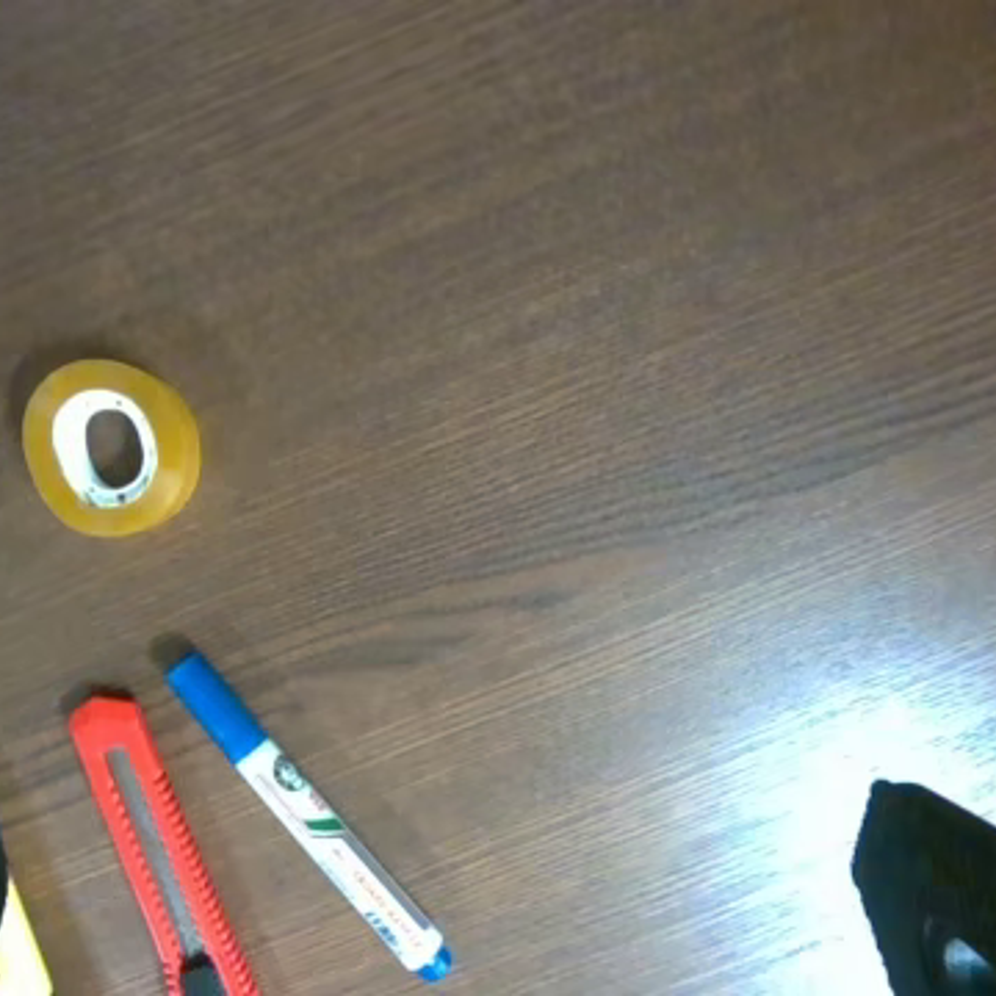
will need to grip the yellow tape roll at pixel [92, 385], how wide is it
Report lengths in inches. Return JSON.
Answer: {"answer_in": 2.2}
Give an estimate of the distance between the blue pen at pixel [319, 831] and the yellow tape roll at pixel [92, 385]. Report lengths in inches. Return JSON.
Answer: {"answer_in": 6.5}
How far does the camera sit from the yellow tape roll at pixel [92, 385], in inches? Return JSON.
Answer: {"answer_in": 11.3}
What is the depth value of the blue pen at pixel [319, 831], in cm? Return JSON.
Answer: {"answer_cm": 30.1}
